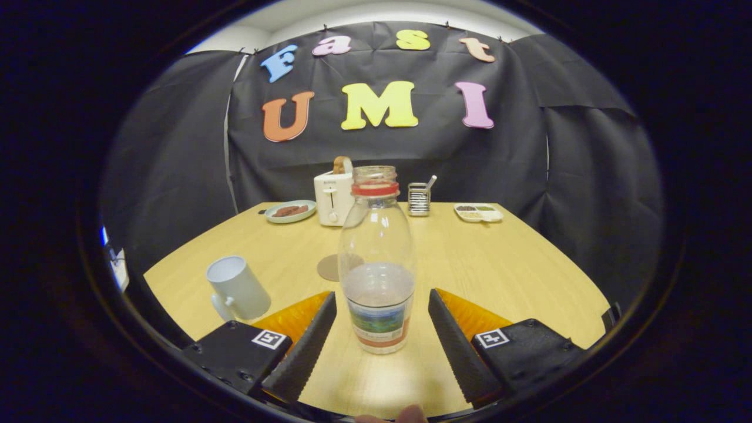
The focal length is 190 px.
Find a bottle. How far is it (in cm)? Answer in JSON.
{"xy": [377, 250], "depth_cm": 13.4}
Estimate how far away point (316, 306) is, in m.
0.12
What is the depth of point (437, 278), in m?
0.32
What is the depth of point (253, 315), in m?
0.23
